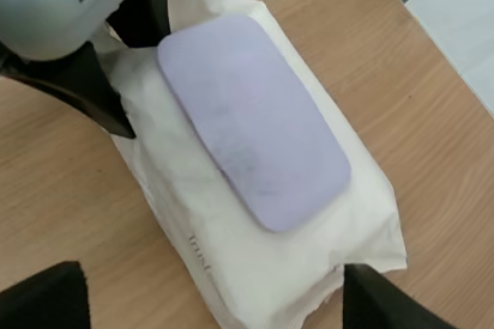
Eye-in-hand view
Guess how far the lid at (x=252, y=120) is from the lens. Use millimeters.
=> Roughly 226 millimeters from the viewpoint.
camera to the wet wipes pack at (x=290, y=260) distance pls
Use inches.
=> I'd say 8.8 inches.
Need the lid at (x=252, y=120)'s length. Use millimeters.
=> I'd say 111 millimeters.
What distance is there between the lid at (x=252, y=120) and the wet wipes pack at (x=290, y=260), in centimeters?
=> Approximately 7.0 centimeters.
